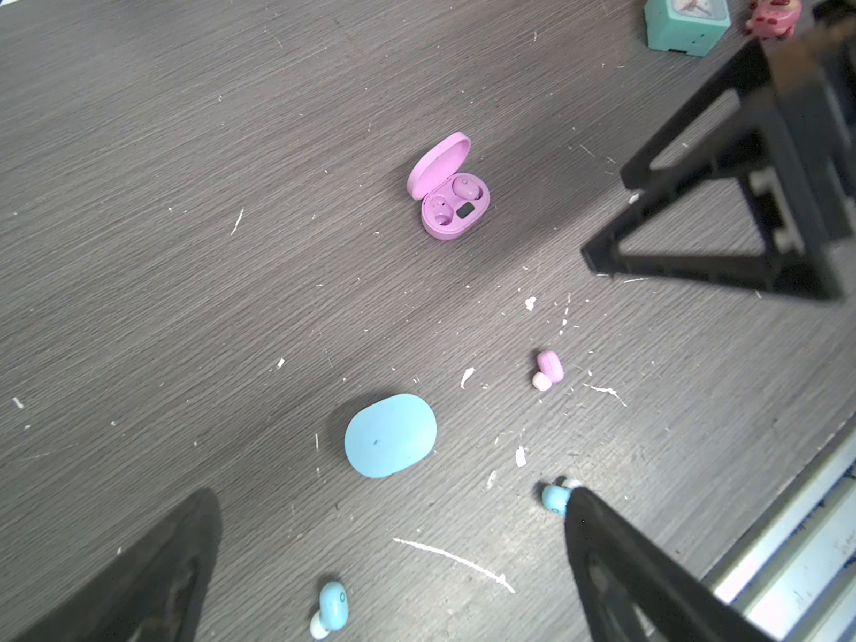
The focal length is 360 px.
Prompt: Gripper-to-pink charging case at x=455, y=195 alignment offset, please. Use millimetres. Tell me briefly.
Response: Roughly 56 millimetres to the right and 35 millimetres up.

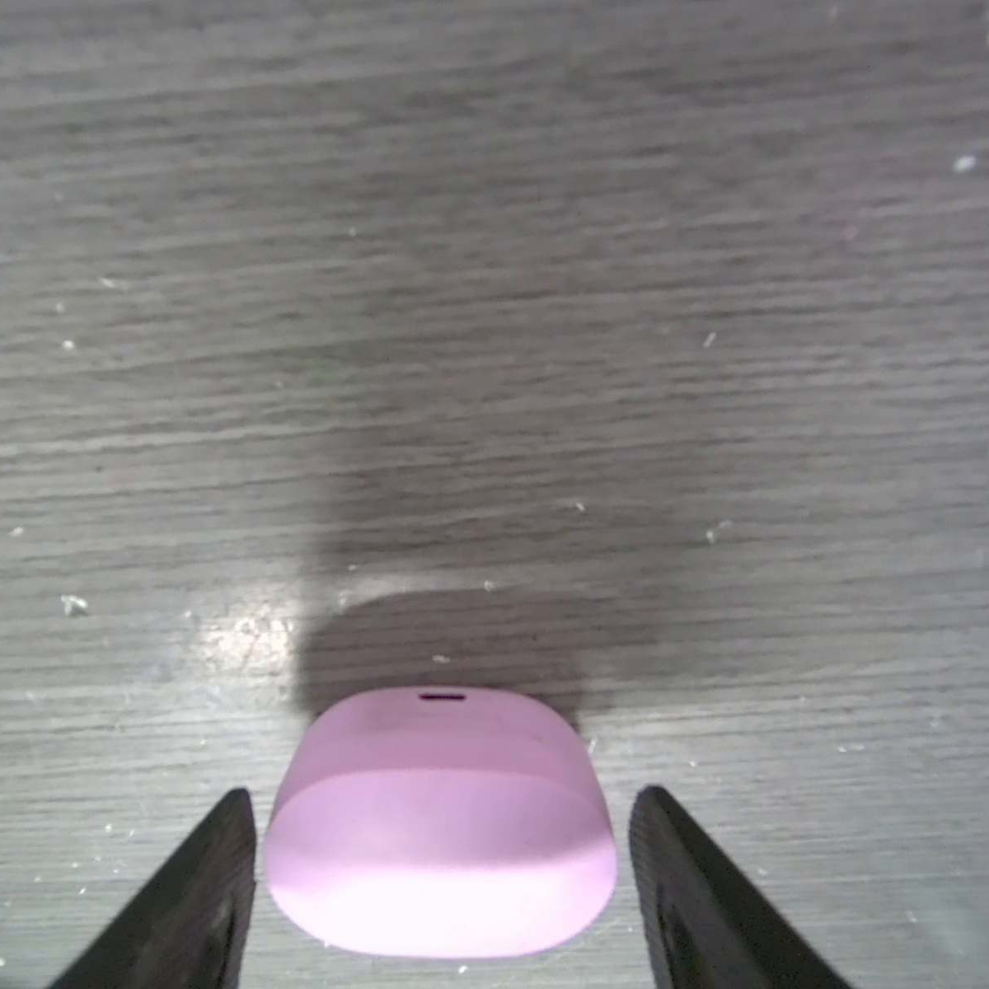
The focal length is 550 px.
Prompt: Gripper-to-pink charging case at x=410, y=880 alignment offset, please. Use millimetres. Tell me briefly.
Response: Roughly 8 millimetres to the left and 2 millimetres down.

